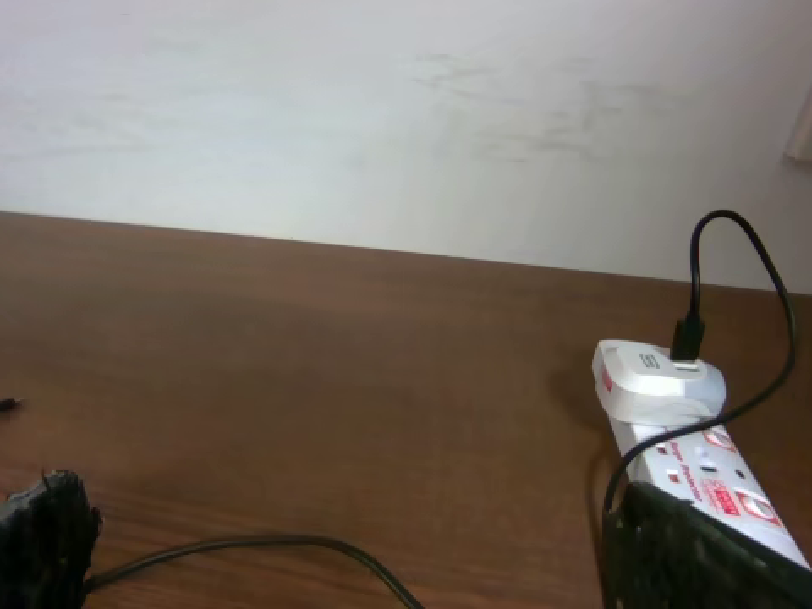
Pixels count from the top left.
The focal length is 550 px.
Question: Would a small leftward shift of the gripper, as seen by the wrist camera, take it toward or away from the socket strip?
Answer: Away from

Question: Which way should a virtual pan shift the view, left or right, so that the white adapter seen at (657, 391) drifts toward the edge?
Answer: Left

